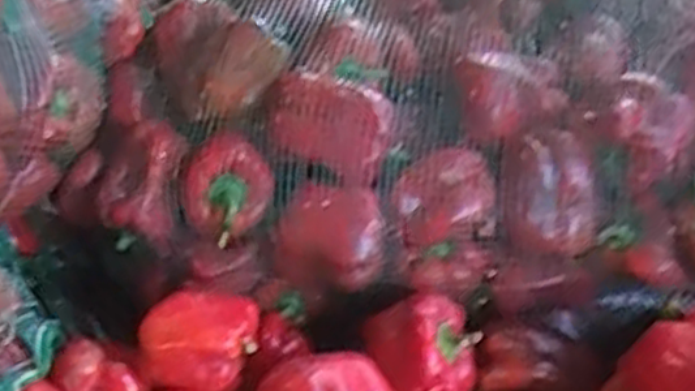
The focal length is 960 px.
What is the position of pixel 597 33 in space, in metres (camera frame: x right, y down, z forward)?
(0.244, -0.158, 0.946)

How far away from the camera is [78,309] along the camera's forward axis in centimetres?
114.9

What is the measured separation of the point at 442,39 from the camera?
958 mm

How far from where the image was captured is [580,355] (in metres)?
0.863

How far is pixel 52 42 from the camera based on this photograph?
998mm

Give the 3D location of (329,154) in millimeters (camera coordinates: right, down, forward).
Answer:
(-17, -37, 870)

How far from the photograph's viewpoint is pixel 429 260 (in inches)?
33.68

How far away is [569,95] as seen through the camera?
2.906 ft

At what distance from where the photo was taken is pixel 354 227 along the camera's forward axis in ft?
2.807

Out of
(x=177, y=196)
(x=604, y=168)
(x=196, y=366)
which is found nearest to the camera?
(x=196, y=366)

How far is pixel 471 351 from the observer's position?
2.704ft

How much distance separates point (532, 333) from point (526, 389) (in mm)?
67

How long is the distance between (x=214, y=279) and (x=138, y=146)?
0.600 ft

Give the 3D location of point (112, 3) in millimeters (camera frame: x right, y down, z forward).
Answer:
(-276, -226, 1129)

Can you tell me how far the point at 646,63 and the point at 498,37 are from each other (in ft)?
0.476

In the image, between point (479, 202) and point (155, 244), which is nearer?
point (479, 202)

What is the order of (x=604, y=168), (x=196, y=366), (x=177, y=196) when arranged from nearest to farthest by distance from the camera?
(x=196, y=366), (x=604, y=168), (x=177, y=196)

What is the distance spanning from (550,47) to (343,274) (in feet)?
0.995

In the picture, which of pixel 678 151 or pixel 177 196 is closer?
pixel 678 151

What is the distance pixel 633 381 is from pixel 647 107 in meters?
0.241

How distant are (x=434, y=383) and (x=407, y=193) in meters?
0.173

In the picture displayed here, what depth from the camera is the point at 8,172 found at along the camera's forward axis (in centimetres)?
94.2

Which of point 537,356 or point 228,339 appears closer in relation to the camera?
point 228,339
